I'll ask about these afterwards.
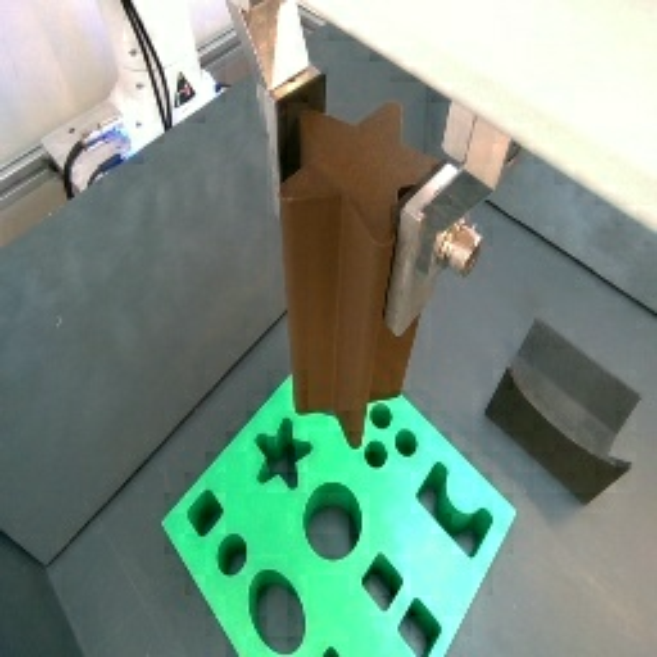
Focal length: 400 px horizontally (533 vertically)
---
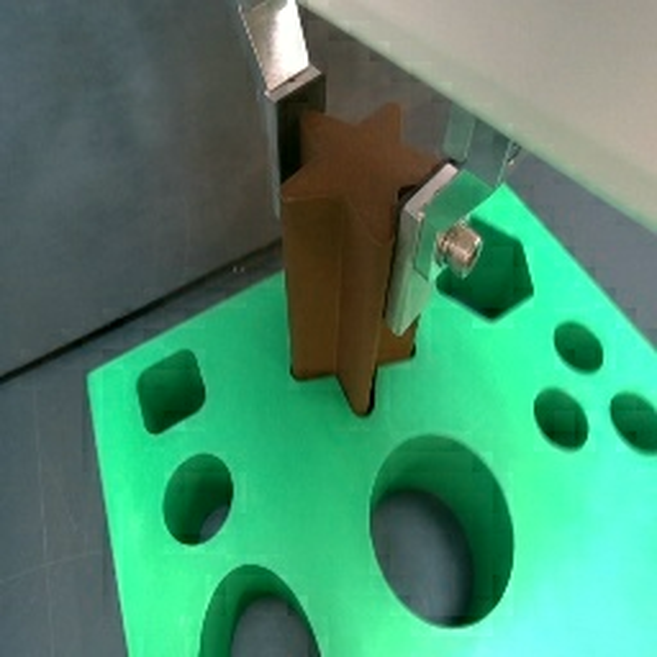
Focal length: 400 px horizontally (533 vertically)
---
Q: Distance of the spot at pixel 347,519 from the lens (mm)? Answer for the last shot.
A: 147 millimeters.
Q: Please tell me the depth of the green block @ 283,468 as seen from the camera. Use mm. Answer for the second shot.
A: 155 millimeters.
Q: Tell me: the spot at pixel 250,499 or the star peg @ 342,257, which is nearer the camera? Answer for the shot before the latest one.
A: The star peg @ 342,257.
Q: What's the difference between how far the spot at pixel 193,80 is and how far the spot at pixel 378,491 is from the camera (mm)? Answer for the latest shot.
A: 73 millimeters.
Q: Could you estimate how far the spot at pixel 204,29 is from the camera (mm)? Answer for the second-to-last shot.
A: 879 millimeters.
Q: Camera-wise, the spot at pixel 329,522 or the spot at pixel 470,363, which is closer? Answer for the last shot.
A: The spot at pixel 329,522.
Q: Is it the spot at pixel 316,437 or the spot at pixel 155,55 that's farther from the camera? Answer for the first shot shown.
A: The spot at pixel 155,55.
